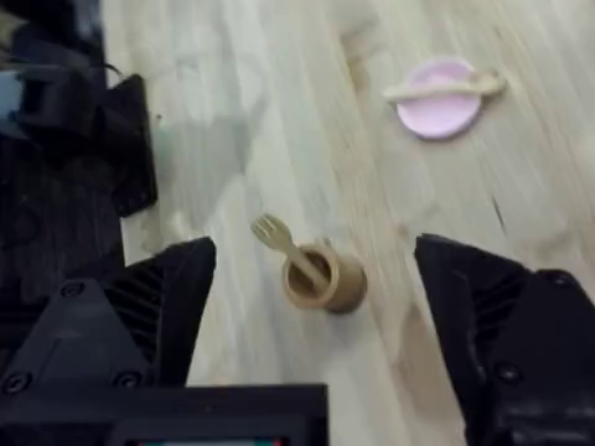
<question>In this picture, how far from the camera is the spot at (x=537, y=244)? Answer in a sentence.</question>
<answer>Along the camera's viewing axis, the spot at (x=537, y=244) is 36.9 cm out.</answer>
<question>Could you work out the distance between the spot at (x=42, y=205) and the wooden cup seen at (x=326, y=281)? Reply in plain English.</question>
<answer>Straight-line distance, the spot at (x=42, y=205) to the wooden cup seen at (x=326, y=281): 182.6 cm.</answer>
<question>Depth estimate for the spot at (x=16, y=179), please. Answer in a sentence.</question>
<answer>In camera coordinates, the spot at (x=16, y=179) has a depth of 200.2 cm.</answer>
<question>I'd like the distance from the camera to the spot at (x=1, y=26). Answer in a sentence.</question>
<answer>The spot at (x=1, y=26) appears at a camera distance of 122.6 cm.</answer>
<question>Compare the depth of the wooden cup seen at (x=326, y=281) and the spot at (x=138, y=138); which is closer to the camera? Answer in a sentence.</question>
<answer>Looking at the wooden cup seen at (x=326, y=281) and the spot at (x=138, y=138), what sits nearer the lens is the wooden cup seen at (x=326, y=281).</answer>
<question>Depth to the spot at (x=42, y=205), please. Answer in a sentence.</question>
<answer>Seen from the camera, the spot at (x=42, y=205) lies at a depth of 190.0 cm.</answer>
